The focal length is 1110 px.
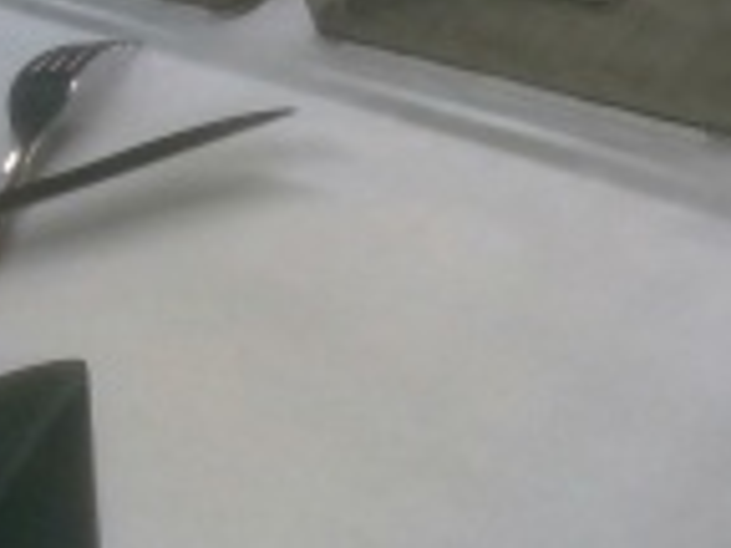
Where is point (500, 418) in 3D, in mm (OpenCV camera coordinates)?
(28, 30, 227)

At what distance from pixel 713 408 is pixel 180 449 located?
0.368ft

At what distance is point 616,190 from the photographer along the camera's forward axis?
0.27 meters

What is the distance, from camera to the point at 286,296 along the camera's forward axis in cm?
26.8

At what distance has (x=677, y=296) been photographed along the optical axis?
241 millimetres

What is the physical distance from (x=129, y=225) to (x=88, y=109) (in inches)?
2.57

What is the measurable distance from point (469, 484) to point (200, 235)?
11.2 cm

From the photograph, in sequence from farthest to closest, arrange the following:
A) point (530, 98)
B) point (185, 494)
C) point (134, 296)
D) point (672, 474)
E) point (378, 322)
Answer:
point (530, 98)
point (134, 296)
point (378, 322)
point (185, 494)
point (672, 474)

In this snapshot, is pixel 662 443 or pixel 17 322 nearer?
pixel 662 443

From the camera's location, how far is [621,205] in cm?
26.5

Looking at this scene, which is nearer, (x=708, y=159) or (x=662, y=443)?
(x=662, y=443)

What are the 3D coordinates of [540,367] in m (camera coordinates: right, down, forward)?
(0.037, 0.020, 0.234)

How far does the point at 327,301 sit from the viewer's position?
26.4cm

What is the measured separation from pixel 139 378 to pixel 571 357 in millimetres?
100

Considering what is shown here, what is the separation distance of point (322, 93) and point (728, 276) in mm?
137

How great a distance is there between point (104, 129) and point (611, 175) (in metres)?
0.16

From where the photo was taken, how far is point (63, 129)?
344 mm

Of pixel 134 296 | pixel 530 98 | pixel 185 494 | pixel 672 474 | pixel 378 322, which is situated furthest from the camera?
pixel 530 98

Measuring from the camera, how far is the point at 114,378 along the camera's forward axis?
0.858 ft

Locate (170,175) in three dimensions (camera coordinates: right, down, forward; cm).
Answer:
(-5.6, -2.8, 31.6)

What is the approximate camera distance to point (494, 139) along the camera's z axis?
0.29 metres

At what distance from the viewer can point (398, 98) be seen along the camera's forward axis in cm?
31.8

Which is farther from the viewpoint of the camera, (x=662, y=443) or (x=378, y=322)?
(x=378, y=322)
